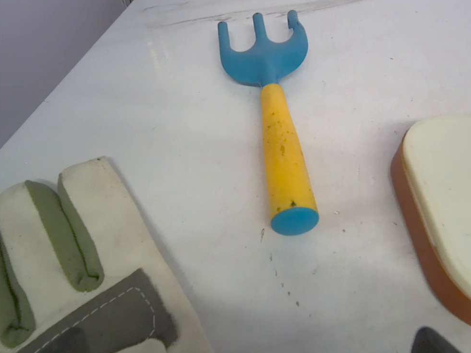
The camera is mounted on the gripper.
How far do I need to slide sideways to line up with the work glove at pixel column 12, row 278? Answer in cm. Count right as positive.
-12.1
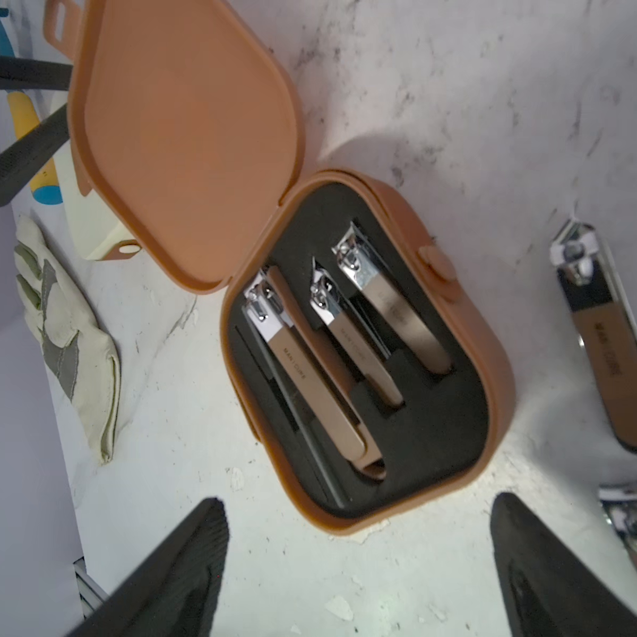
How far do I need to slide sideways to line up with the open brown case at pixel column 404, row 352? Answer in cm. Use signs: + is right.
1.5
